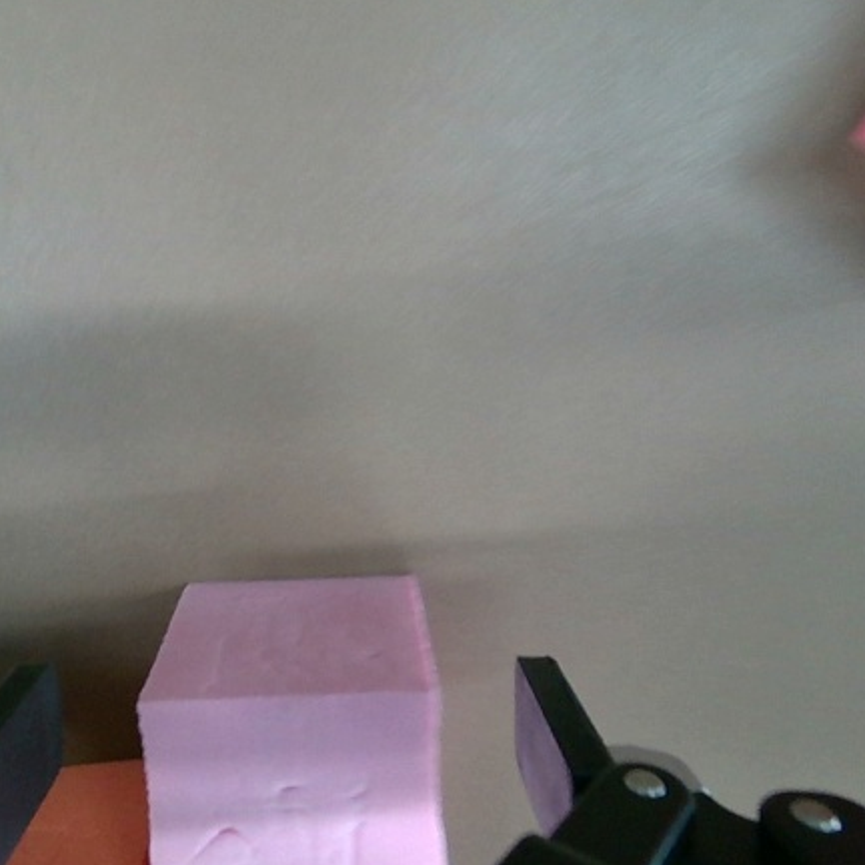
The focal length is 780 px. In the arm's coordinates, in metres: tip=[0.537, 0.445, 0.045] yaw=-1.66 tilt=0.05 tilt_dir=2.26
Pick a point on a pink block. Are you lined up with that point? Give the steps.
Pink block: at (289, 719)
Where the gripper would land: (288, 673)
Offset right in the image ≈ 0.002 m
Offset up in the image ≈ 0.000 m
Image right, in the arm's axes = (cos(yaw), sin(yaw)) = (cos(-1.66), sin(-1.66)) = (-0.089, -0.996)
Image up, in the arm's axes = (-sin(yaw), cos(yaw)) = (0.996, -0.089)
Move = offset right × image right + offset up × image up = 0.002 × (-0.089, -0.996) + 0.000 × (0.996, -0.089) = (0.000, -0.002) m
New position = tip + move = (0.537, 0.445) + (0.000, -0.002) = (0.537, 0.443) m
Length of the move = √(0.000² + (-0.002)²) = 0.002 m
Lined up (within 0.02 m)? 0.002 < 0.02, so yes
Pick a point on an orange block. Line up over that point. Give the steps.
Orange block: at (77, 819)
Where the gripper would land: (288, 673)
Offset right in the image ≈ -0.056 m
Offset up in the image ≈ -0.051 m
Image right, in the arm's axes = (cos(yaw), sin(yaw)) = (cos(-1.66), sin(-1.66)) = (-0.089, -0.996)
Image up, in the arm's axes = (-sin(yaw), cos(yaw)) = (0.996, -0.089)
Move = offset right × image right + offset up × image up = -0.056 × (-0.089, -0.996) + (-0.051) × (0.996, -0.089) = (-0.046, 0.060) m
New position = tip + move = (0.537, 0.445) + (-0.046, 0.060) = (0.491, 0.505) m
Length of the move = √((-0.046)² + 0.060²) = 0.076 m
Lined up before moving (within 0.02 m)? 0.076 ≥ 0.02, so no
